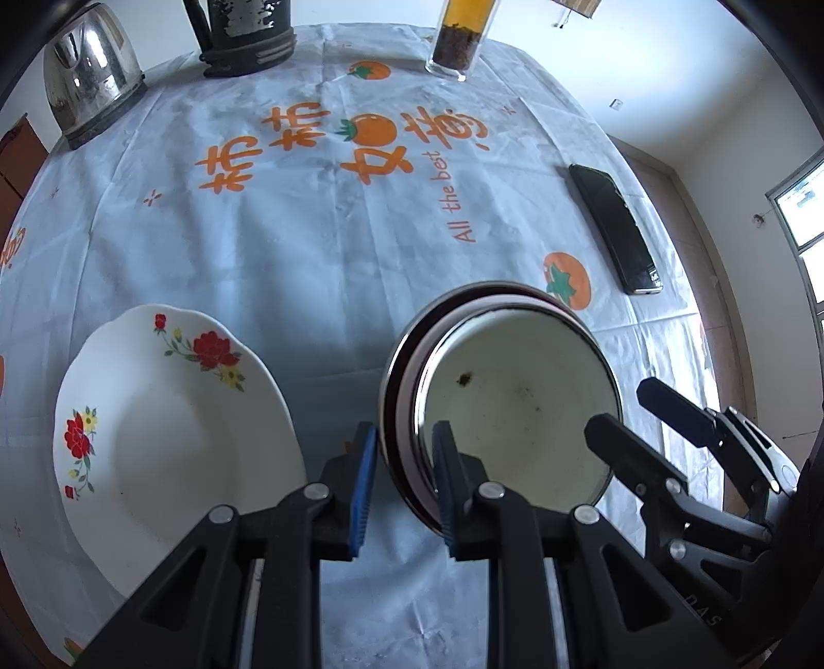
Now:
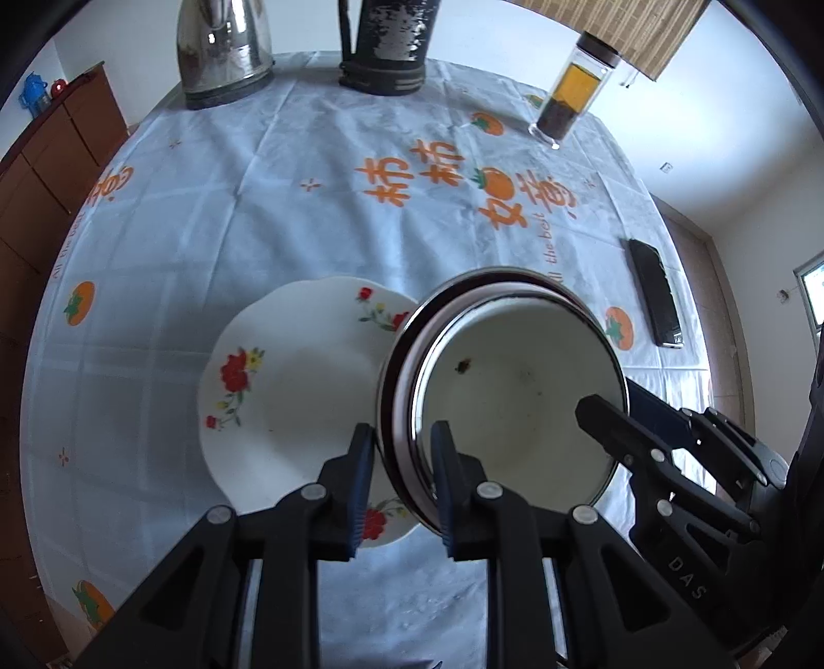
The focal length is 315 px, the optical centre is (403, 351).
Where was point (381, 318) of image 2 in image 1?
[183, 348]
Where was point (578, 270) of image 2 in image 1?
[494, 212]
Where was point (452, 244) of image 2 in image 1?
[303, 218]
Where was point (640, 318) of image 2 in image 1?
[597, 261]
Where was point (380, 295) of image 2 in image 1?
[175, 319]
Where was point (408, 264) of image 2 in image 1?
[244, 259]
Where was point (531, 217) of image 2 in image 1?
[420, 158]
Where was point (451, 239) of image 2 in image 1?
[301, 212]
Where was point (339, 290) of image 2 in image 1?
[139, 323]
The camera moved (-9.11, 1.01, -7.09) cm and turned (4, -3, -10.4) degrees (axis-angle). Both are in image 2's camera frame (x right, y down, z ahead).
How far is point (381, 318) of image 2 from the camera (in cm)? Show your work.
In image 1: (183, 348)
Lens distortion: too large to triangulate
Estimated depth ≈ 21.3 cm
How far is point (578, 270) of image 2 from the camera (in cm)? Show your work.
In image 1: (494, 212)
Lens distortion: too large to triangulate
Estimated depth ≈ 30.7 cm
